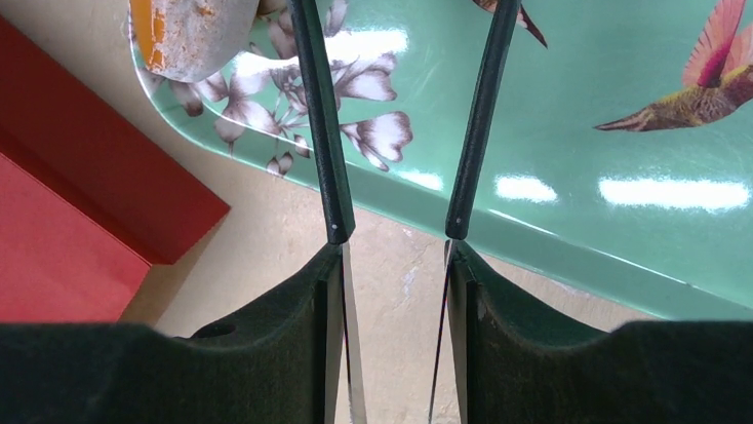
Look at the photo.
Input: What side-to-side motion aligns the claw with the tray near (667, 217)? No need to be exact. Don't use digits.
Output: One hundred twelve millimetres right
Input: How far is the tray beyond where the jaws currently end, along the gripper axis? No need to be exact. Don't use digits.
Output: Twenty-seven millimetres
